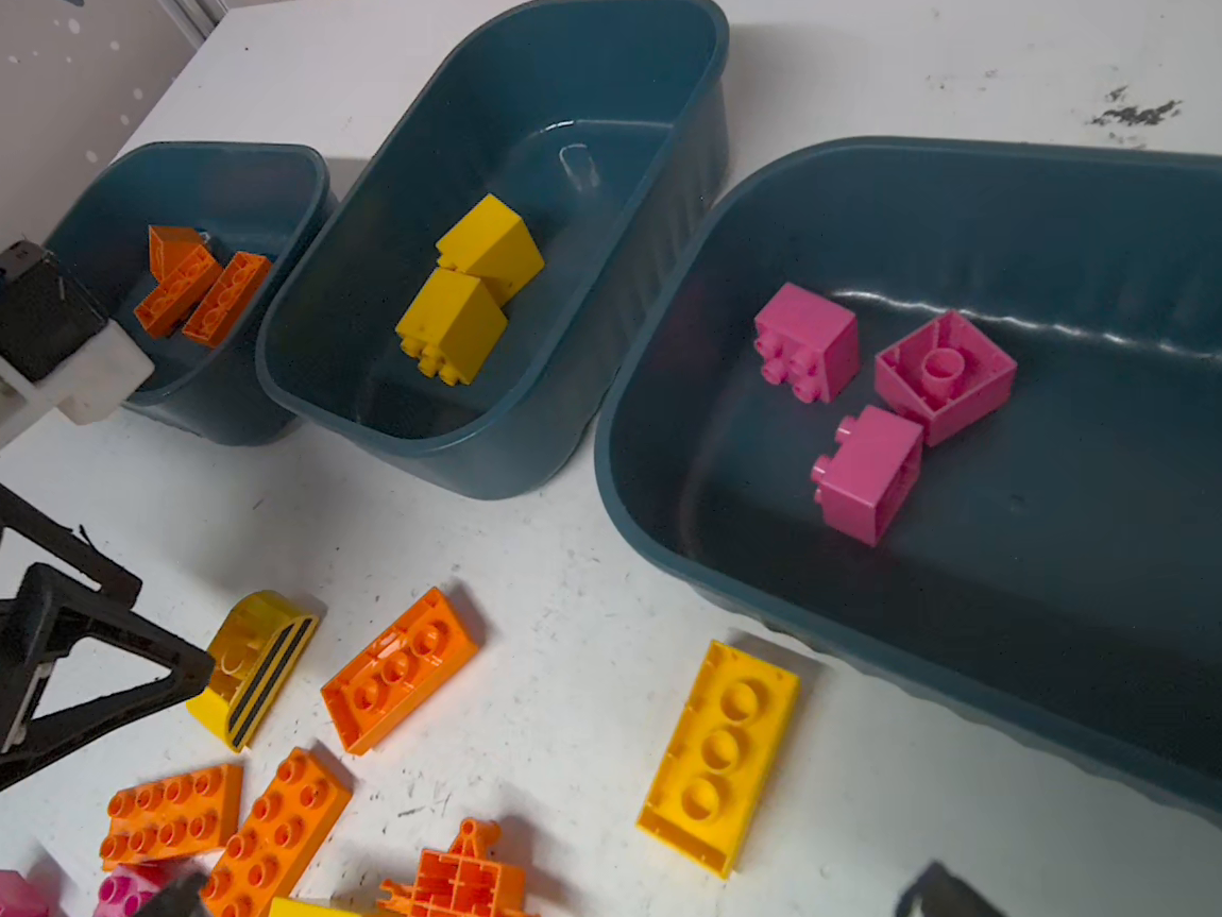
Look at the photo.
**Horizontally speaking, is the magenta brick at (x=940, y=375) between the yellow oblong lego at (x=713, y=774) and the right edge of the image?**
yes

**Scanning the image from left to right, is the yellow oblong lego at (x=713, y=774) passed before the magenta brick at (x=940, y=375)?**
yes

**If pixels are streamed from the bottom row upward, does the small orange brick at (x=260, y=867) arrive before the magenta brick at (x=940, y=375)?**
yes

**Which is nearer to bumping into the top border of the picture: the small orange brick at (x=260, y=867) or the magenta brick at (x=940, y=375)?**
the magenta brick

